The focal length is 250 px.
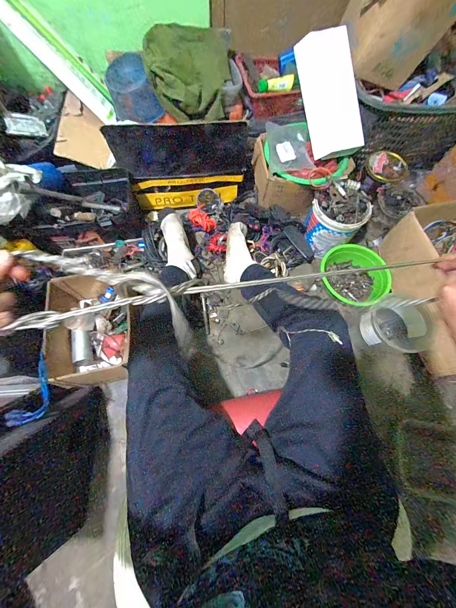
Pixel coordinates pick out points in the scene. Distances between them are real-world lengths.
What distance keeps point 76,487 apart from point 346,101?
51.05 inches

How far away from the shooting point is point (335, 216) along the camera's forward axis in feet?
2.542

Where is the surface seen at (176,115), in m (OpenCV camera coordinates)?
(-0.163, -0.602, 0.796)

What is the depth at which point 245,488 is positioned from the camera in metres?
0.450

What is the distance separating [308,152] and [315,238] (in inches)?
11.08

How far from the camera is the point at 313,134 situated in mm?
810

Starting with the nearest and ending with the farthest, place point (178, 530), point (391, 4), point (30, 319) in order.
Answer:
point (30, 319) < point (178, 530) < point (391, 4)

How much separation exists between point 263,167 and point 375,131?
425mm

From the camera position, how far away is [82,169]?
81.9 cm

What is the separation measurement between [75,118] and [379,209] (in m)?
1.090

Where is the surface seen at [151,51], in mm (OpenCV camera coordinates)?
(-228, -756, 745)

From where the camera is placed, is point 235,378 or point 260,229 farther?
point 260,229

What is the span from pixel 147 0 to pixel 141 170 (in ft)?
1.567

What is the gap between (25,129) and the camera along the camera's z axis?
75.4 centimetres

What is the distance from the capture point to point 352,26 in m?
0.801

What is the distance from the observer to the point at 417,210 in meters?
1.072

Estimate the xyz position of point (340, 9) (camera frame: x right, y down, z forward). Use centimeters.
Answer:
(36.7, -95.9, 81.3)

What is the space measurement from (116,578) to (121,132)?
1.067 meters

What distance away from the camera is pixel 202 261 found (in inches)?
35.82

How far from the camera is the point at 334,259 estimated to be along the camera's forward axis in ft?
2.941

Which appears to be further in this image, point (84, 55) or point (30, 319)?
point (84, 55)

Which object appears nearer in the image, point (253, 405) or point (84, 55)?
point (253, 405)

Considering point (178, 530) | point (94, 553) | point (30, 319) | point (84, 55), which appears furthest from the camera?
point (84, 55)
